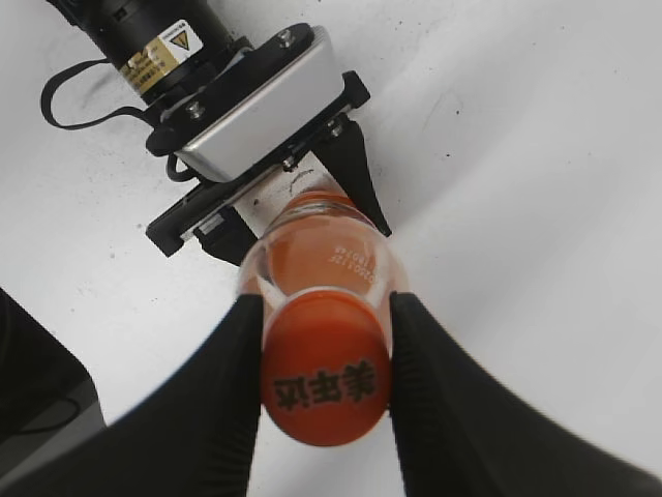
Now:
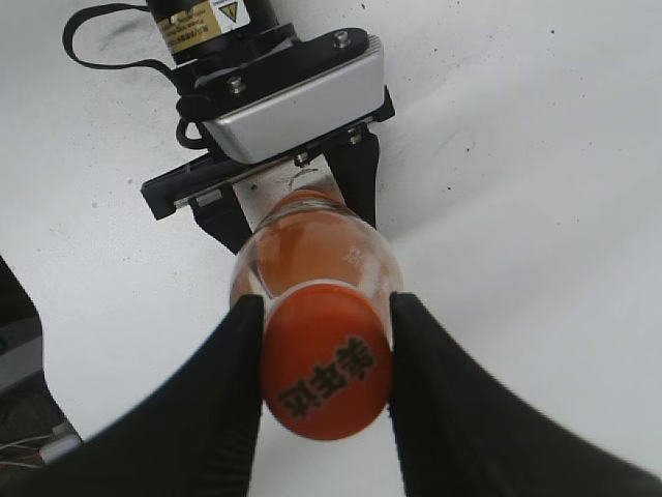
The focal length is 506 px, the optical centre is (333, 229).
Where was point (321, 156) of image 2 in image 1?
[310, 156]
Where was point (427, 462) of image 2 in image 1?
on the gripper
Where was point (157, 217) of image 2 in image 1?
[167, 254]
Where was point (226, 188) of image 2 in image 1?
[225, 211]
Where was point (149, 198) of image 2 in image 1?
[155, 238]
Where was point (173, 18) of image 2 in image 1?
[130, 62]
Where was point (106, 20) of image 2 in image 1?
[78, 80]
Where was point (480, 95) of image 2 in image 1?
[456, 55]
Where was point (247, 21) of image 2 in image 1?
[200, 45]
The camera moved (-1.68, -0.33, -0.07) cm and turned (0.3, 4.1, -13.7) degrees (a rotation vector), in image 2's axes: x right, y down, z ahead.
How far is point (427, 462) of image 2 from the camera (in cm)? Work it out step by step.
In image 1: it moves with the camera, so can't triangulate
Estimated depth ~ 8.2 cm
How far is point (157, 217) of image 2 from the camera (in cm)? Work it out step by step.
In image 1: (167, 254)
Lens distortion: small
Without the rotation = (167, 254) rotated by (-0.3, -4.1, 13.7) degrees = (125, 212)
Disparity in x = 125 - 157 = -32 px
Pixels from centre = 125 - 333 = -208 px
Depth = (focal length * move right - pixels from centre * move ahead) / disparity = (506 * (-1.68) - (-208) * (-0.07)) / (-32) = (-850.08 - 14.56) / (-32) = -864.64 / (-32) = 27.0 cm
